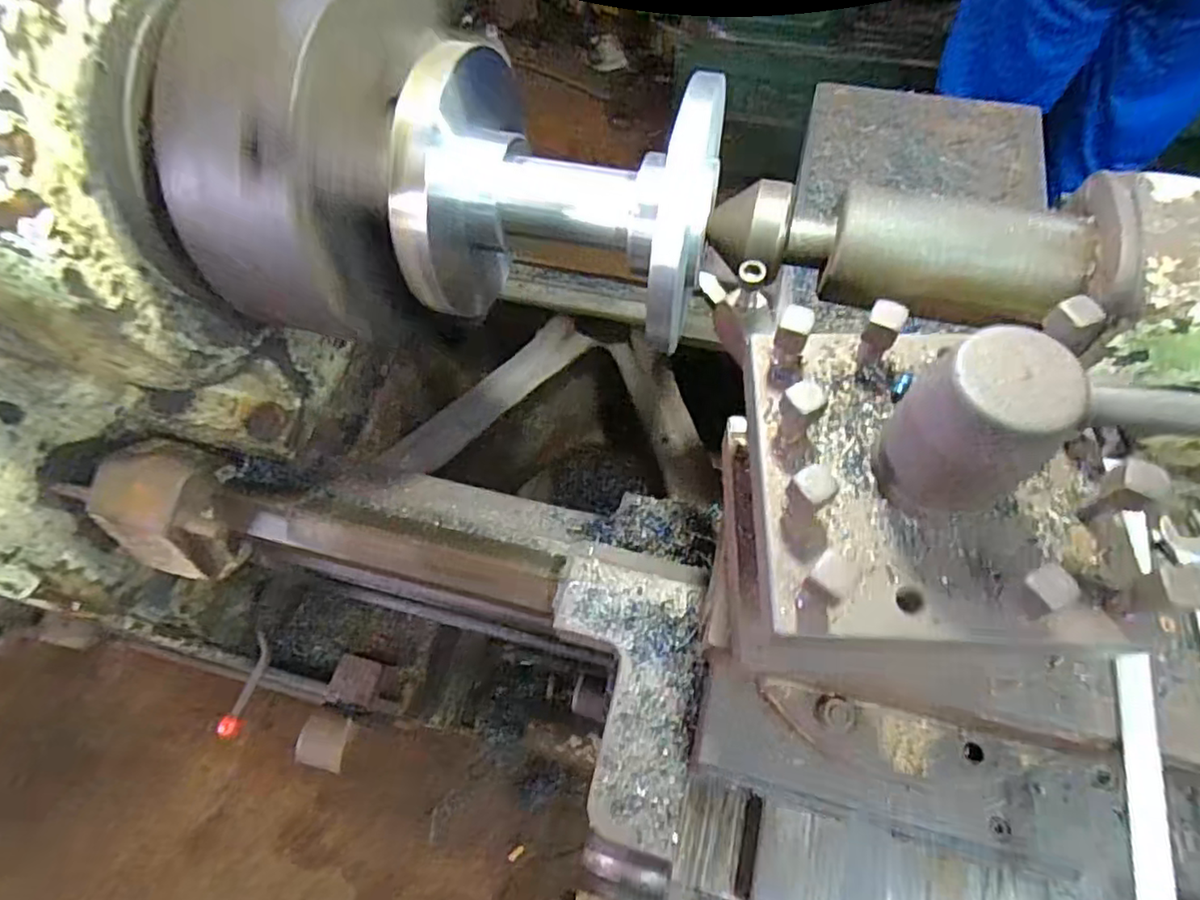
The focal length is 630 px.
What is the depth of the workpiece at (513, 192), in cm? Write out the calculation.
Edges: (390, 166), (713, 209)
Physical span ≈ 20.5 cm
Span in pixels = sqrt((713 - 390)^2 + (209 - 166)^2) = 326 px
Distance = focal length * physical span / span in pixels = 630 * 20.5 / 326 = 39.6 cm
